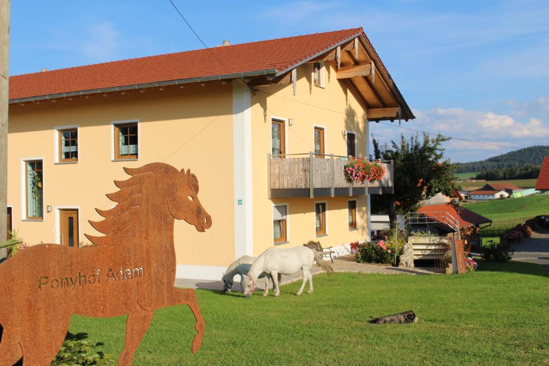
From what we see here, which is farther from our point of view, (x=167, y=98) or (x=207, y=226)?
(x=167, y=98)

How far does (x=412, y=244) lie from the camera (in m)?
18.9

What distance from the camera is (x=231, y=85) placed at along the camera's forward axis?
15.8 metres

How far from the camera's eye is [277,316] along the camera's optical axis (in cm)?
1036

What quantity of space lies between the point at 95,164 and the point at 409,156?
48.7 ft

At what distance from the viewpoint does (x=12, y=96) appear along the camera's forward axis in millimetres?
18719

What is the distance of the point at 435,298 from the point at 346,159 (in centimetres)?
1076

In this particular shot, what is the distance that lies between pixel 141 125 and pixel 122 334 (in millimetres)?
9332

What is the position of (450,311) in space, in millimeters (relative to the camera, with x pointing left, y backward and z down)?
(-3344, -10508, 2451)

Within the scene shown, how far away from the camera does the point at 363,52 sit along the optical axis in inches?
819

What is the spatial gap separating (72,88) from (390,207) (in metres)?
15.5

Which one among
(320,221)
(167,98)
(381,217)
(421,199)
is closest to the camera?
(167,98)

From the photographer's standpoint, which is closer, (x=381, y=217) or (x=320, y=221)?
(x=320, y=221)

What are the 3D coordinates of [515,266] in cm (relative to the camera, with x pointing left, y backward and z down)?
(-835, -1912, 288)

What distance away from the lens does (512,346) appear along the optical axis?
780cm

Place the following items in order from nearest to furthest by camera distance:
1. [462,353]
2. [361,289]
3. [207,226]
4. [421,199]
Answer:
[207,226]
[462,353]
[361,289]
[421,199]

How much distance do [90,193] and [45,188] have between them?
1982 millimetres

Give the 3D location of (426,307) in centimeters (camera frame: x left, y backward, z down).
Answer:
(-303, -1100, 248)

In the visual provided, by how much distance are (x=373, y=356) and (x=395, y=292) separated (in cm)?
569

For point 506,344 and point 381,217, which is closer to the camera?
point 506,344

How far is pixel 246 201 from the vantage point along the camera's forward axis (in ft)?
51.6

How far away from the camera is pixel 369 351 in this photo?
25.1ft

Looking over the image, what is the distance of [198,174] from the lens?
16.4 metres
